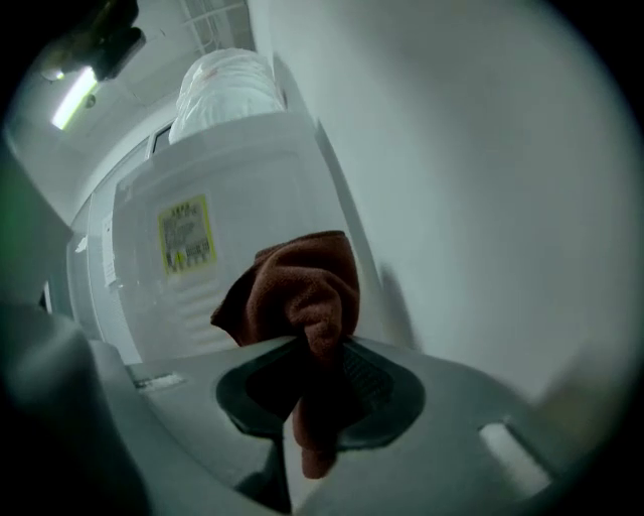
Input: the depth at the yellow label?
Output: 103 mm
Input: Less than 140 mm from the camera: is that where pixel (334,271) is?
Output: Yes
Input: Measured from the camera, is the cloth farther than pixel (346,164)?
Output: No
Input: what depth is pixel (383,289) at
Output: 132 mm
